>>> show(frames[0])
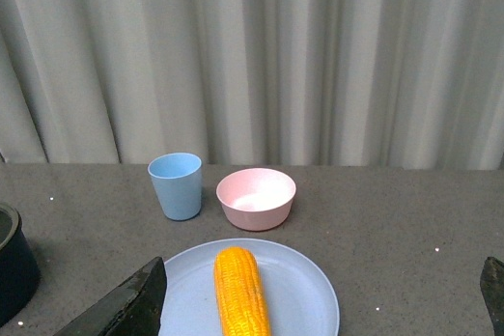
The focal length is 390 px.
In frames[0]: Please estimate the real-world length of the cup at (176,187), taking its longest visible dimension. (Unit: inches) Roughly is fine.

4

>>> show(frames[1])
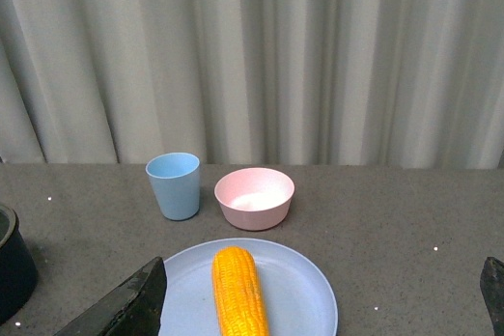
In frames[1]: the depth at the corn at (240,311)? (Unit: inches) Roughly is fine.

15

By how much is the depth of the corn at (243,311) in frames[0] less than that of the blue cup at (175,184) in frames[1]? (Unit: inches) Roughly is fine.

6

